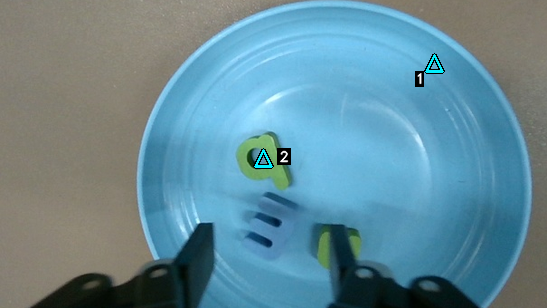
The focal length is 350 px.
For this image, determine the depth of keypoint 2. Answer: It's roughly 0.195 metres from the lens.
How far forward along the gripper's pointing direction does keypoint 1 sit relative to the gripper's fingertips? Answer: About 0.011 metres, forward only.
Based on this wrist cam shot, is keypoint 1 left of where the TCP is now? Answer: no
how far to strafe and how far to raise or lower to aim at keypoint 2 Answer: Correction is 0.006 metres to the left and 0.039 metres up.
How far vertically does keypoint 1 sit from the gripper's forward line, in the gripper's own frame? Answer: Moving 0.089 metres up aligns it.
